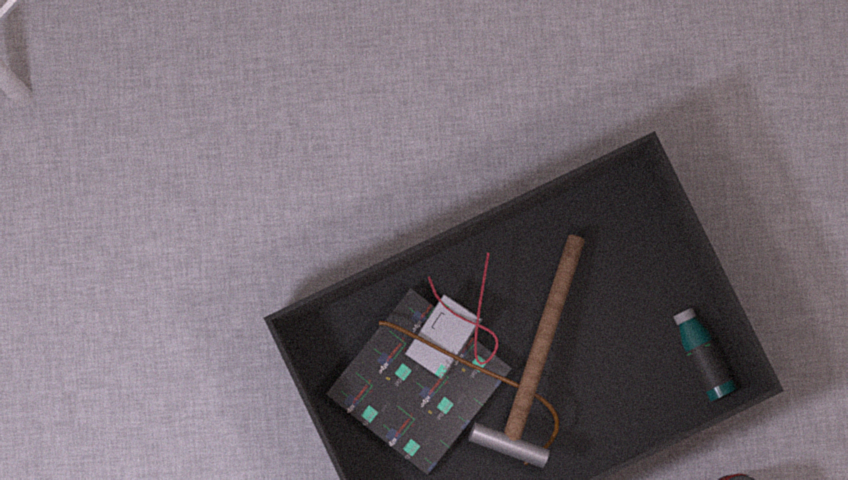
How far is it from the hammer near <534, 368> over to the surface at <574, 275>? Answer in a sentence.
The Euclidean distance from the hammer near <534, 368> to the surface at <574, 275> measures 0.6 feet.
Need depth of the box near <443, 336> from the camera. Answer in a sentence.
From the lens, the box near <443, 336> is about 11.0 feet away.
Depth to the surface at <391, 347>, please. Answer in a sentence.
The scene depth at the surface at <391, 347> is 11.2 feet.
